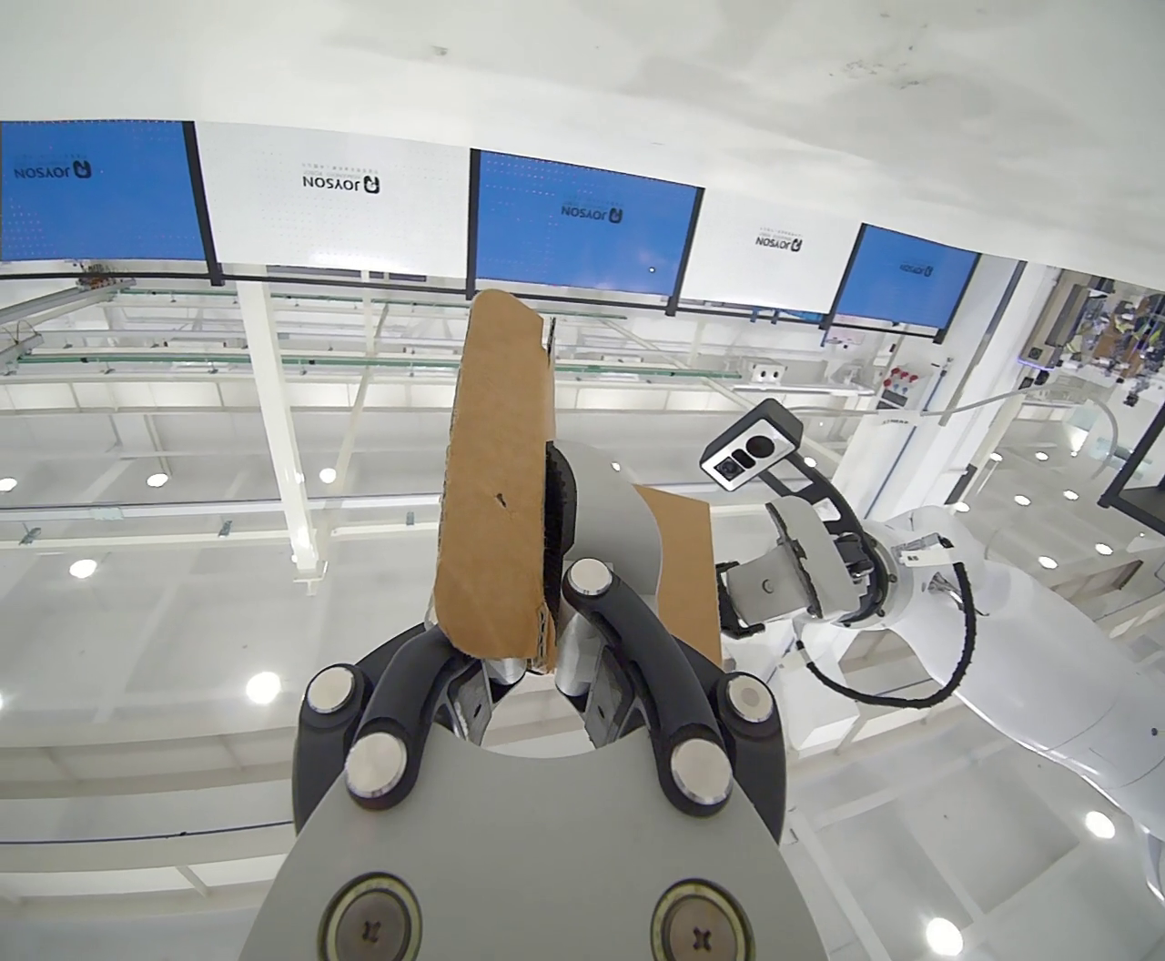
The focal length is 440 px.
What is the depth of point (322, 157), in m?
1.944
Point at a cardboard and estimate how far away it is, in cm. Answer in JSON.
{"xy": [487, 589], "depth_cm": 8.3}
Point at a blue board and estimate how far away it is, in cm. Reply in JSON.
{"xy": [83, 188], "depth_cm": 190.4}
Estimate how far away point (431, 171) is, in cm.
202.9
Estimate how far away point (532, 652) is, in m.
0.082
